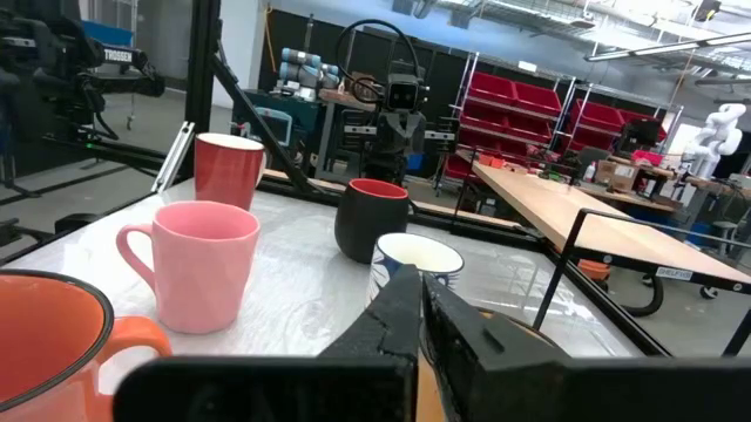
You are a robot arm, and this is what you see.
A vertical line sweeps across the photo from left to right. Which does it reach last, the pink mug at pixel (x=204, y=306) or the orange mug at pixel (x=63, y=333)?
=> The pink mug
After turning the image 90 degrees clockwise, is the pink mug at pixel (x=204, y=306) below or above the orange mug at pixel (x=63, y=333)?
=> Below
